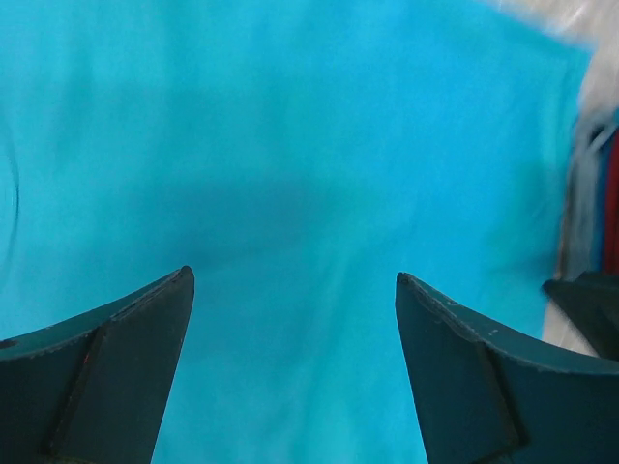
Question: Would the spot at (41, 173) be more than 13 cm from the camera in this shot? Reply YES or NO.
Answer: YES

Question: the depth at the spot at (574, 315)? Round it.
Answer: 27 cm

Question: how far away is the spot at (404, 213) from the camera in this shot
Round it.
Answer: 31 cm

Question: Who's farther from the camera here, the spot at (194, 168) or the spot at (583, 111)?
Answer: the spot at (583, 111)

Question: What distance separates the spot at (363, 297) from the camera? Round it.
Answer: 30 cm

